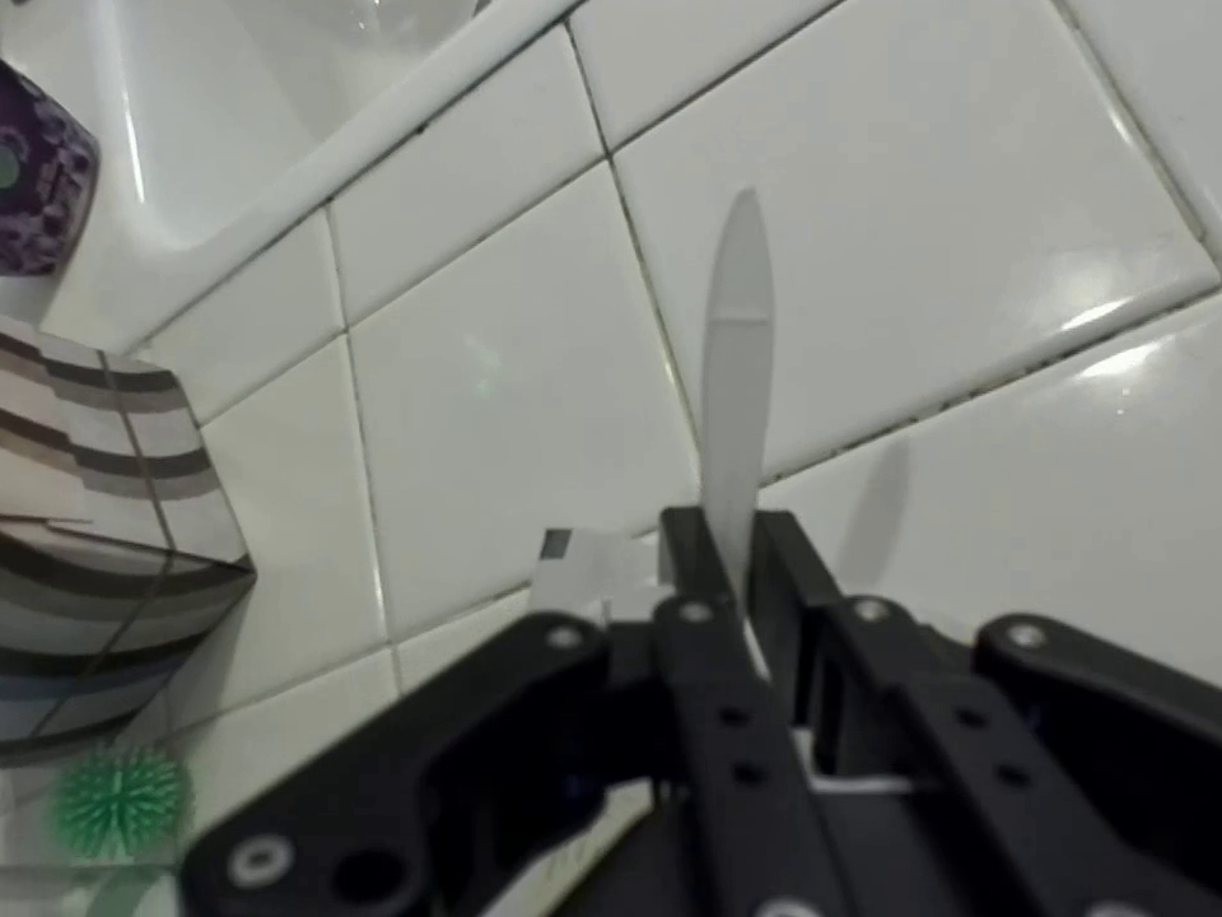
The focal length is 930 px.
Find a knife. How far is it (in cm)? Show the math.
Position in the image: (737, 368)
Endpoints: (700, 390), (770, 395)
Span in pixels = √((770 − 700)² + (395 − 390)²) = 70 px
Physical span ≈ 1.2 cm
Depth = focal length × physical span / span in pixels = 930 × 1.2 / 70 = 15.9 cm
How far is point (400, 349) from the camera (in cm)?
31.0
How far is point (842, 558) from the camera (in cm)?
21.2
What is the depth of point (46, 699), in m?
0.311
